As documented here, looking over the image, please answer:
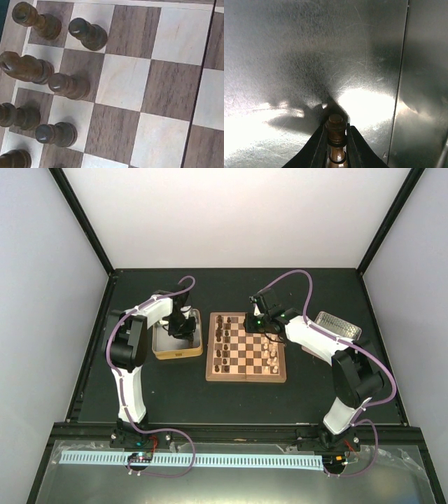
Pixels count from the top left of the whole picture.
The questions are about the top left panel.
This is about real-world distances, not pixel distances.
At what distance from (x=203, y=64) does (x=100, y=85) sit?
0.061m

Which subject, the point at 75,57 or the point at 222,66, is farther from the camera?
the point at 75,57

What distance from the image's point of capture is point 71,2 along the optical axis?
0.705 feet

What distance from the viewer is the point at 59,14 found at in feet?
0.713

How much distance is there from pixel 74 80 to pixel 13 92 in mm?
58

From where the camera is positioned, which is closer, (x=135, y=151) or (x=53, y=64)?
(x=135, y=151)

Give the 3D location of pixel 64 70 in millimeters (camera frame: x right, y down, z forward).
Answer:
(-30, -8, 209)

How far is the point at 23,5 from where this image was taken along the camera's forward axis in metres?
0.190

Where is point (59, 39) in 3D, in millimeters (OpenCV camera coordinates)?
(-34, -29, 214)

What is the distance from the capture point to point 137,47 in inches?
7.55

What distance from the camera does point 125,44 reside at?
0.641 ft

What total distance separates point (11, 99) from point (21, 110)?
2.7 centimetres

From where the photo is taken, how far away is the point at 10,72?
0.599 feet

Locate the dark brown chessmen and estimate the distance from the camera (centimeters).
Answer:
(26, 68), 18.9 centimeters

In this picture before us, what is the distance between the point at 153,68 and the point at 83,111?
5.0 cm

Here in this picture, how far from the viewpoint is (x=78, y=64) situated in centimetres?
20.5

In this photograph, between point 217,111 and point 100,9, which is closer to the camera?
point 217,111

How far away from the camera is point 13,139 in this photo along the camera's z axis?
0.217 meters
